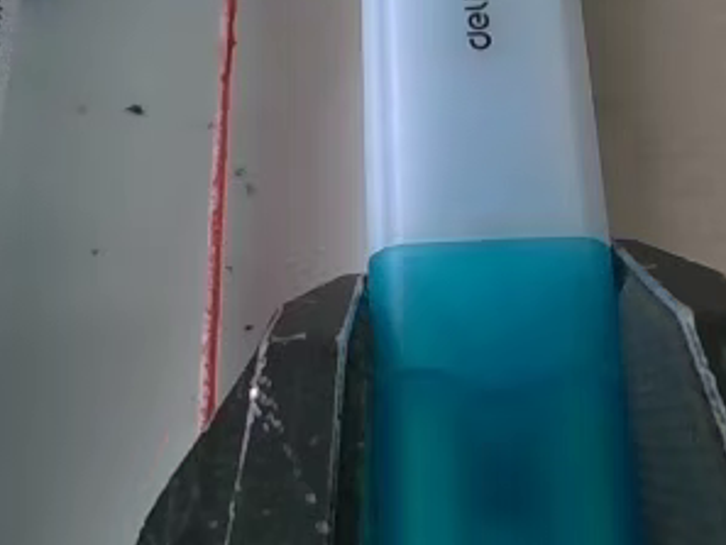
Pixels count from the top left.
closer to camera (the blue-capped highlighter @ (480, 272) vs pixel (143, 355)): the blue-capped highlighter @ (480, 272)
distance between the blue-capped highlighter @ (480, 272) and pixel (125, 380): 2.3 inches
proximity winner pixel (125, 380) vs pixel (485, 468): pixel (485, 468)
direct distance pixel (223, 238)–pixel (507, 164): 2.0 inches
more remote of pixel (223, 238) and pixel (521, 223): pixel (223, 238)
